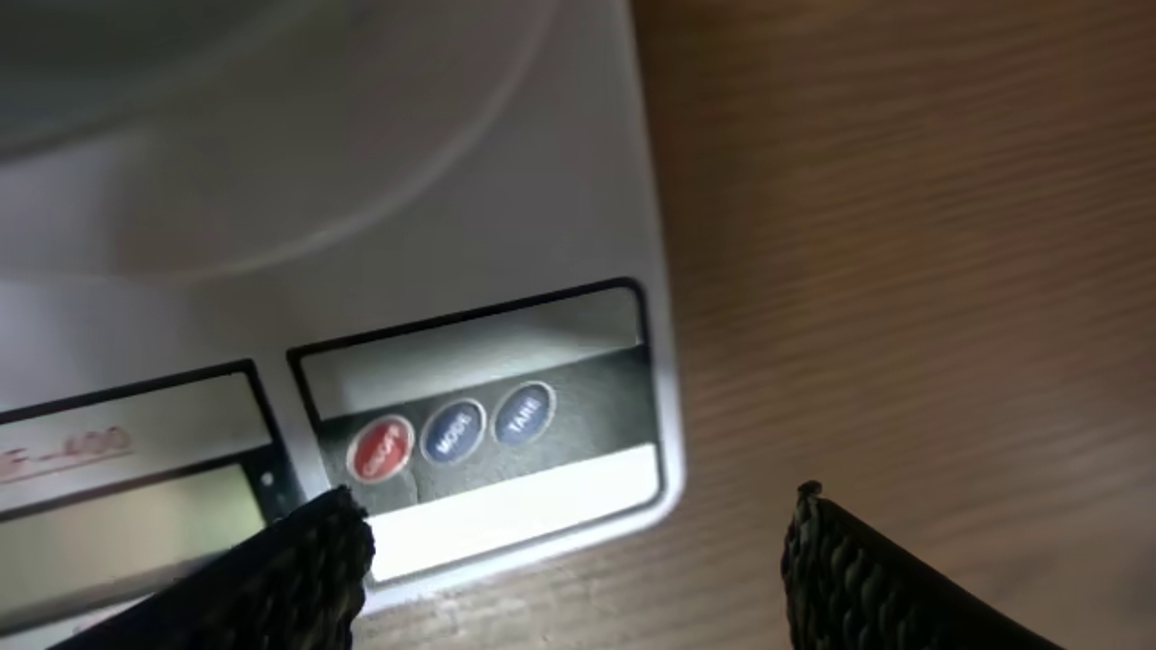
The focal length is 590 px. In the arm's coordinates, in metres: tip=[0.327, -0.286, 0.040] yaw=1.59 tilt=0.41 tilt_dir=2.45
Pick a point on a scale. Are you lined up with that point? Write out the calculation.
Scale: pixel (335, 295)
Where the gripper would land: (539, 466)
Gap right in the picture ≈ -0.037 m
Gap up in the picture ≈ 0.037 m
Picture right, in the arm's axes = (cos(yaw), sin(yaw)) = (cos(1.59), sin(1.59)) = (-0.019, 1.000)
Picture up, in the arm's axes = (-sin(yaw), cos(yaw)) = (-1.000, -0.019)
Move = gap right × picture right + gap up × picture up = -0.037 × (-0.019, 1.000) + 0.037 × (-1.000, -0.019) = (-0.036, -0.038) m
Target = tip + move = (0.327, -0.286) + (-0.036, -0.038) = (0.291, -0.324) m
Length of the move = √((-0.036)² + (-0.038)²) = 0.052 m
Lined up (within 0.02 m)? 0.052 ≥ 0.02, so no
